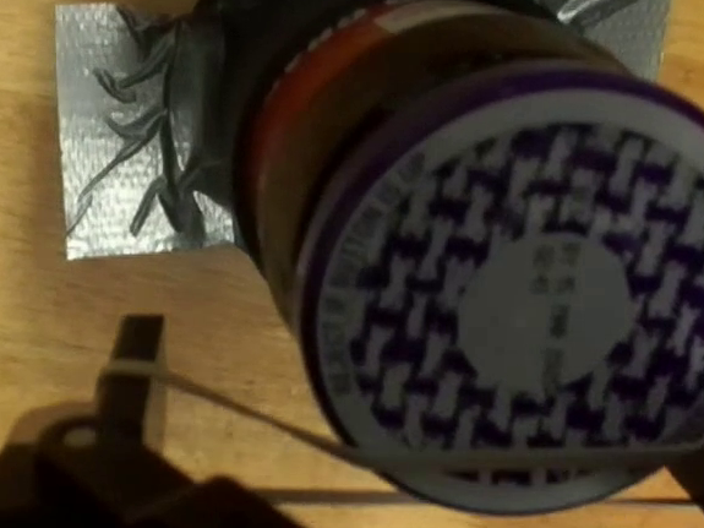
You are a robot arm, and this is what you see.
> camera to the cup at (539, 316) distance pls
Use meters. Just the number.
0.124
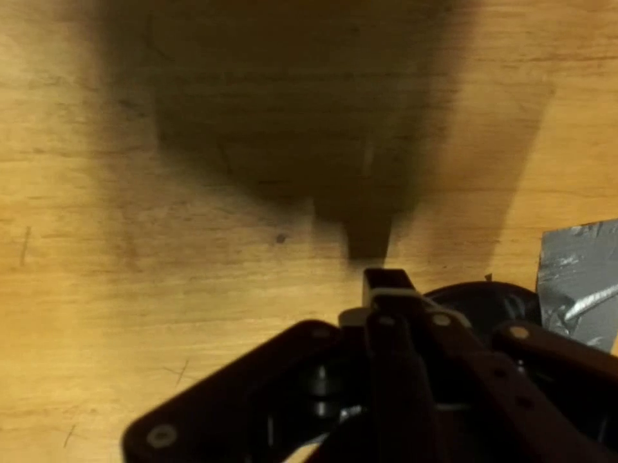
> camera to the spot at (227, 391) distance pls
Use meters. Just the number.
0.097
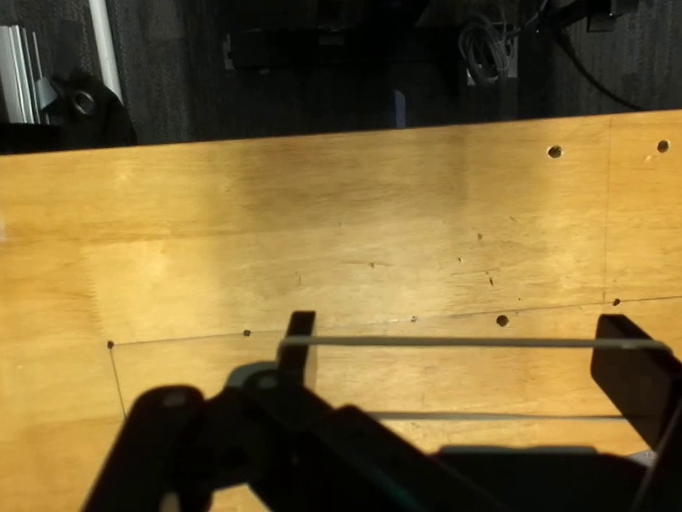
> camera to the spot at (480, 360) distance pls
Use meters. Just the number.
0.416
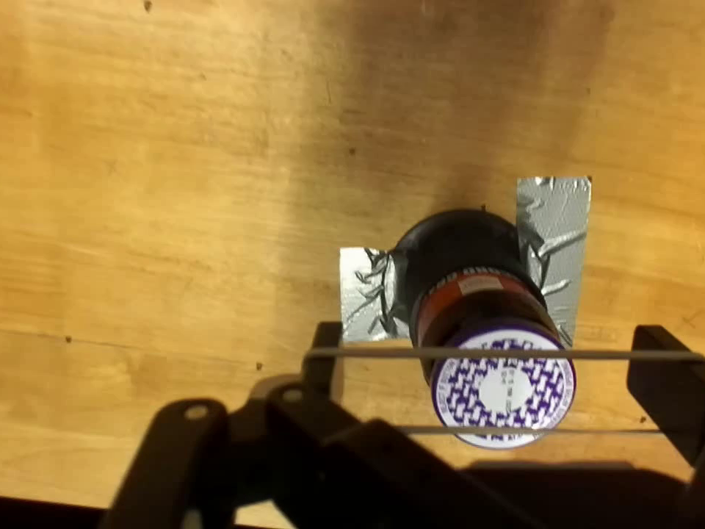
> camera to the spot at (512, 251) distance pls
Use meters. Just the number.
0.332
